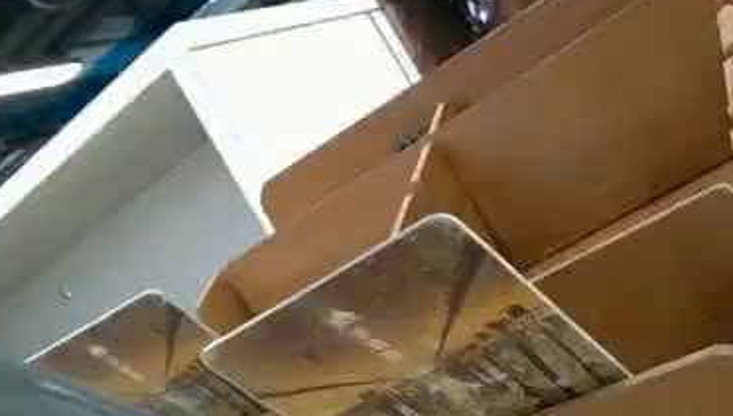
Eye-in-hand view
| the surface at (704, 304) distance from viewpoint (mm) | 150 |
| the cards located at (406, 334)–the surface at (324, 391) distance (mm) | 19 |
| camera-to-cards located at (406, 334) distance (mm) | 127 |
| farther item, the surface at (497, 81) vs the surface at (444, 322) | surface at (497, 81) |
